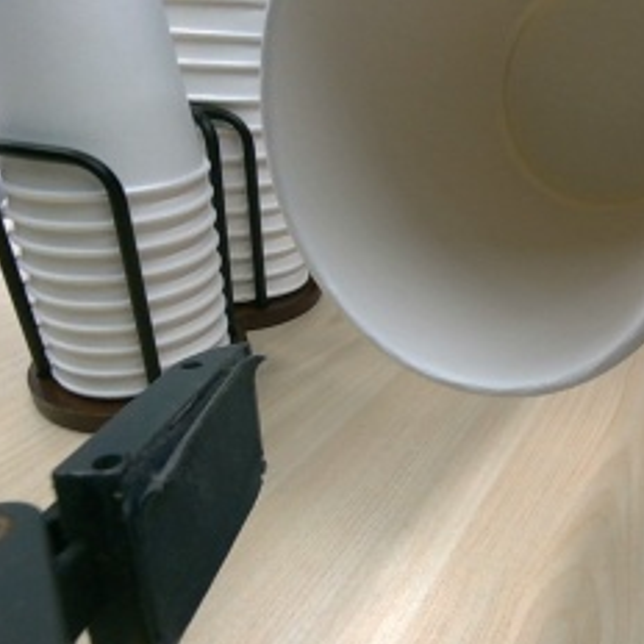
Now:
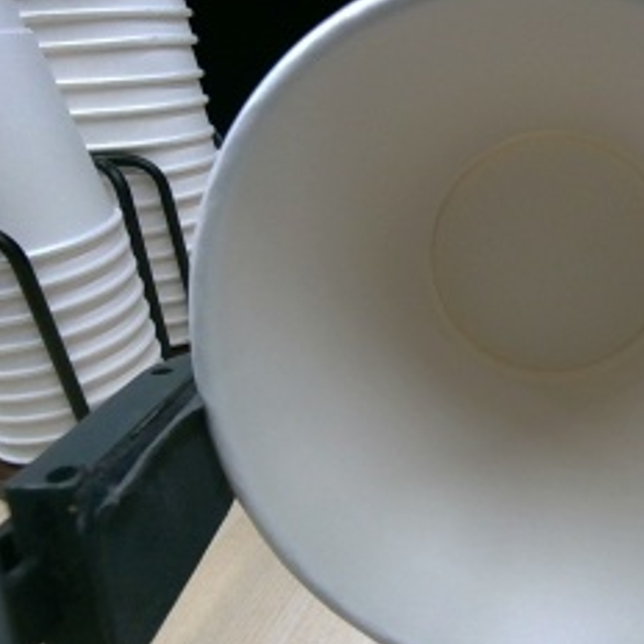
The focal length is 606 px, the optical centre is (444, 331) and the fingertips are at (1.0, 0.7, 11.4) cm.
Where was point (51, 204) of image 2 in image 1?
[150, 145]
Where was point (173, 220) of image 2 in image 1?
[252, 178]
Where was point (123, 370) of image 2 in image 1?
[193, 316]
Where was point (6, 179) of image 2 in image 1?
[113, 115]
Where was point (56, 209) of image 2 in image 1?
[154, 151]
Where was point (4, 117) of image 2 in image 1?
[120, 55]
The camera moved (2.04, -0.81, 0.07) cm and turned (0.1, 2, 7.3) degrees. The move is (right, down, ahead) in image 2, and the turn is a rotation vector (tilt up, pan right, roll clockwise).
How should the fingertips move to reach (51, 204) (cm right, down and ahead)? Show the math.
Match in image 1: (150, 145)
Lens distortion: small
With the camera's turn undone = (150, 145) rotated by (-0.1, -2, -7.3) degrees = (102, 184)
Shift in x = 102 - 51 = 51 px
Pixels from centre = 102 - 444 = -342 px
Depth = (focal length * move right - pixels from centre * move ahead) / shift = (606 * 2.04 - (-342) * 0.07) / 51 = (1236.24 - (-23.94)) / 51 = 1260.18 / 51 = 24.7 cm
Right of the camera ~ -16.2 cm
Down from the camera ~ -5.2 cm
Offset = (right, down, depth) - fingertips = (-16.2, -5.2, 24.7) - (1.0, 0.7, 11.4) = (-17.2, -5.9, 13.3) cm
Is that point where the fingertips would close? no
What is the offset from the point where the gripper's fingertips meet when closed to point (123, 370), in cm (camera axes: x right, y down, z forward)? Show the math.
Match in image 1: (193, 316)
Lens distortion: small
With the camera's turn undone = (193, 316) rotated by (-0.1, -2, -7.3) degrees = (168, 351)
Shift in x = 168 - 123 = 45 px
Pixels from centre = 168 - 444 = -276 px
Depth = (focal length * move right - pixels from centre * move ahead) / shift = (606 * 2.04 - (-276) * 0.07) / 45 = (1236.24 - (-19.32)) / 45 = 1255.56 / 45 = 27.9 cm
Right of the camera ~ -14.9 cm
Down from the camera ~ 1.8 cm
Offset = (right, down, depth) - fingertips = (-14.9, 1.8, 27.9) - (1.0, 0.7, 11.4) = (-15.9, 1.1, 16.5) cm
Is that point where the fingertips would close? no
